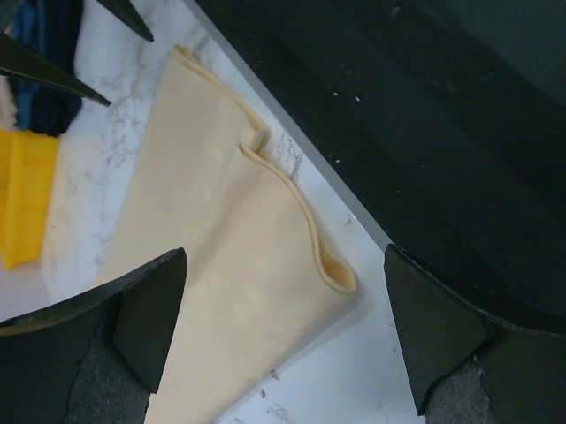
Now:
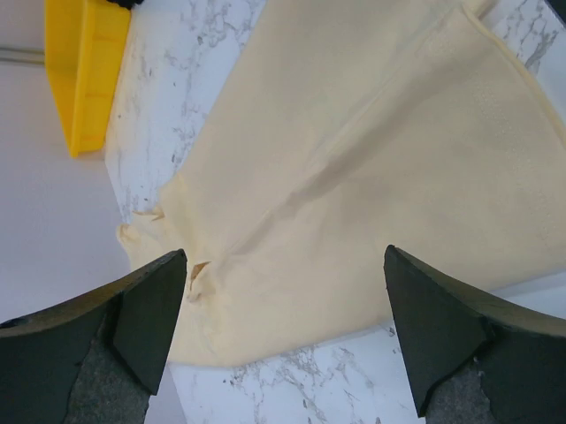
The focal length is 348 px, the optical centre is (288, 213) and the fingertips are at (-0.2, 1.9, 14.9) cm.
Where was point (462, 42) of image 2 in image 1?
[244, 166]
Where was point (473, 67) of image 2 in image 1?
[259, 180]
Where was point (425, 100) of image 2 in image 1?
[241, 203]
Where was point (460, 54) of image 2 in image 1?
[246, 173]
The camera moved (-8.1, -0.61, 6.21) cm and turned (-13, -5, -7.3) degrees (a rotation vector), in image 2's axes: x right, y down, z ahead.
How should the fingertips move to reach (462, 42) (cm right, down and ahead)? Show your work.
Same point in image 1: (244, 166)
Lens distortion: small
Corrected for the turn = (244, 166) rotated by (13, 5, 7.3) degrees = (285, 79)
Parallax in x = 285 - 462 = -177 px
Pixels from centre = 285 - 288 = -3 px
Depth = (focal length * move right - pixels from centre * move ahead) / parallax = (348 * (-8.1) - (-3) * 6.21) / (-177) = (-2818.8 - (-18.63)) / (-177) = -2800.17 / (-177) = 15.8 cm
Right of the camera ~ 8.1 cm
Down from the camera ~ -7.9 cm
From the fingertips = (right, down, depth) - fingertips = (8.1, -7.9, 15.8) - (-0.2, 1.9, 14.9) = (8.3, -9.8, 0.9) cm
Would the fingertips close on that exact spot? no
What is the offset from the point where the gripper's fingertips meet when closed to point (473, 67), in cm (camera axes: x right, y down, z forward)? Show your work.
Same point in image 1: (259, 180)
Lens distortion: small
Corrected for the turn = (259, 180) rotated by (13, 5, 7.3) degrees = (299, 96)
Parallax in x = 299 - 473 = -174 px
Pixels from centre = 299 - 288 = 11 px
Depth = (focal length * move right - pixels from centre * move ahead) / parallax = (348 * (-8.1) - 11 * 6.21) / (-174) = (-2818.8 - 68.31) / (-174) = -2887.11 / (-174) = 16.6 cm
Right of the camera ~ 9.0 cm
Down from the camera ~ -7.1 cm
From the fingertips = (right, down, depth) - fingertips = (9.0, -7.1, 16.6) - (-0.2, 1.9, 14.9) = (9.2, -9.0, 1.7) cm
Would the fingertips close on that exact spot? no
